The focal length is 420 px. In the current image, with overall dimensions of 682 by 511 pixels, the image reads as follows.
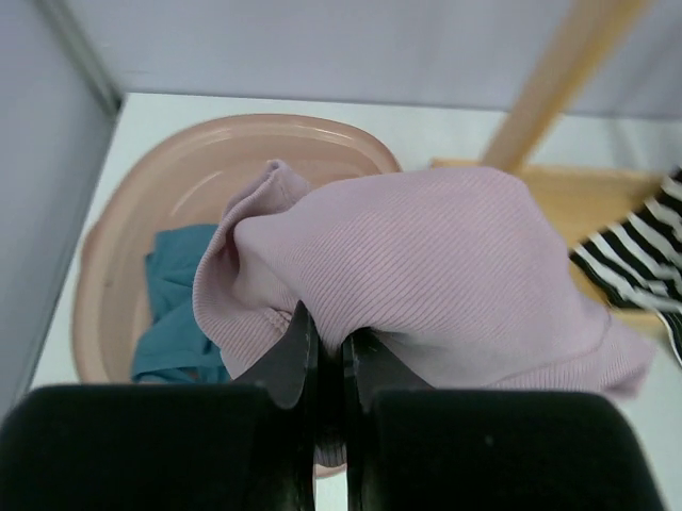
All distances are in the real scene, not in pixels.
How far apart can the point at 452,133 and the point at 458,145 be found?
2.6 centimetres

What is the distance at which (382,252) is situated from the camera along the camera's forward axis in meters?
0.104

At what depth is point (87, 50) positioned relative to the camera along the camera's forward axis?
61.1 cm

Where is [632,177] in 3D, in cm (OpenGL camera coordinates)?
(42.6, 12.1, -60.3)

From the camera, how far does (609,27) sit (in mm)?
242

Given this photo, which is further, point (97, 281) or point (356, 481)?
point (97, 281)

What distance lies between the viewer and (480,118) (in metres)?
0.706

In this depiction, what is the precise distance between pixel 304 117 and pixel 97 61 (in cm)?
35.4

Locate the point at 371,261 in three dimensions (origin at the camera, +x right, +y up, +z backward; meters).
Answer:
(0.007, 0.000, -0.103)

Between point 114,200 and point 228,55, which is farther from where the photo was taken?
point 228,55

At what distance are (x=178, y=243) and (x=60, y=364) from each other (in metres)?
0.206

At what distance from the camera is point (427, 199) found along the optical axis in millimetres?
113

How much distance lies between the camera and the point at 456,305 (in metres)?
0.108

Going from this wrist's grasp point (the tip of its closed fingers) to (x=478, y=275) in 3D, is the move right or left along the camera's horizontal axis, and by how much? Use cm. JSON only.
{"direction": "right", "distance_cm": 3.8}

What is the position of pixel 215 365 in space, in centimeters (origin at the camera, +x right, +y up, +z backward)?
(-13.6, -11.4, -44.6)

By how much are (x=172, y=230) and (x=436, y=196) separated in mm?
489

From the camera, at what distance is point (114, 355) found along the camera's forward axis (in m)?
0.437

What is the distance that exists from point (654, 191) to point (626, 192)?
0.040m

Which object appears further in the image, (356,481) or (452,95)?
(452,95)

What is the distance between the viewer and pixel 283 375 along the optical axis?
8.2 centimetres

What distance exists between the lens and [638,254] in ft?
1.952

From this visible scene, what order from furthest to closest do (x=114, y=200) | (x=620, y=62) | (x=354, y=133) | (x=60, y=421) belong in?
(x=620, y=62) > (x=354, y=133) > (x=114, y=200) > (x=60, y=421)

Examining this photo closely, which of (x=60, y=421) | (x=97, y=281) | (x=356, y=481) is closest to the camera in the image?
(x=60, y=421)

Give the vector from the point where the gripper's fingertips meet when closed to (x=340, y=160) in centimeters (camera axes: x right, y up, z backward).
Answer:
(-0.1, 15.5, -42.0)

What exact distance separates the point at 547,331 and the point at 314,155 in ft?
1.617

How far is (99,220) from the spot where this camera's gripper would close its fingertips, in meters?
0.414

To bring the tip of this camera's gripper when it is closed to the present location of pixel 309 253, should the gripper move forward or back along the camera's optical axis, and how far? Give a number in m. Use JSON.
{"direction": "back", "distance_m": 0.040}
